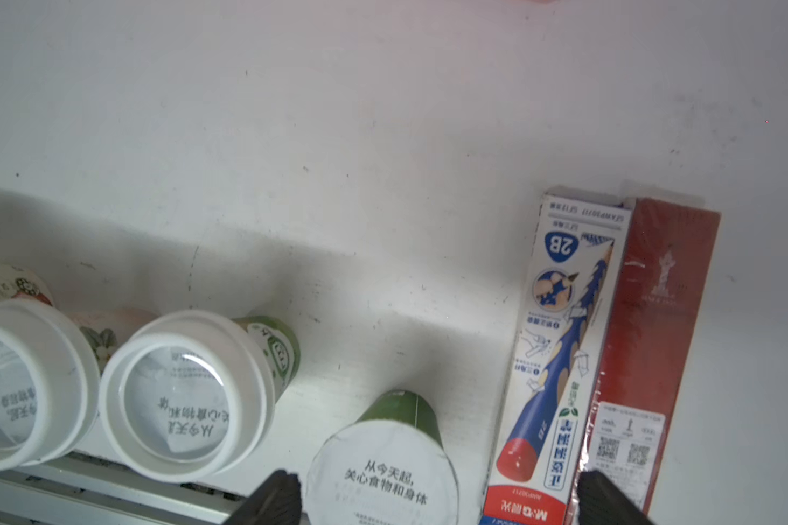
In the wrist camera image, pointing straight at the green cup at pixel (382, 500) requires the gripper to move down.
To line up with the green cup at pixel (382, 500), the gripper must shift left.
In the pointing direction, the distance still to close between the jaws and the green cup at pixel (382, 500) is 36 millimeters.
